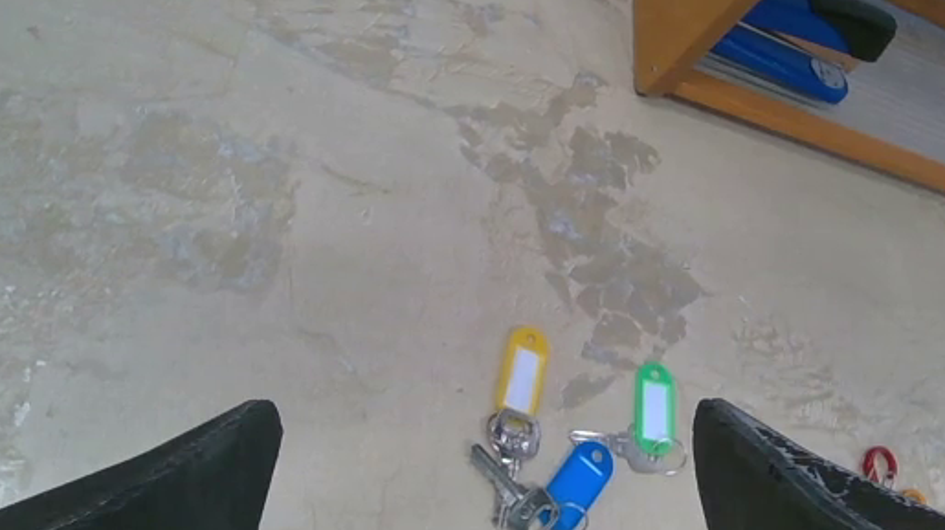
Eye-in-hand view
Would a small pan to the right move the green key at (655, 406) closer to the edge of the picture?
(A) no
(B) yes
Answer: (A)
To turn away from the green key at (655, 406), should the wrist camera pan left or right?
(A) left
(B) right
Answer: (A)
